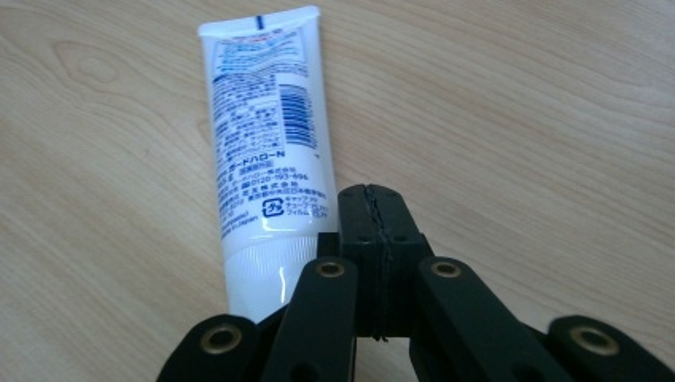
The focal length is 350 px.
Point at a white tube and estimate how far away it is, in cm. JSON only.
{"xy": [277, 198], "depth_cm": 12.2}
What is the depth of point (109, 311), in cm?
12.7
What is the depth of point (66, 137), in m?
0.158
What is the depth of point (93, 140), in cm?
15.7
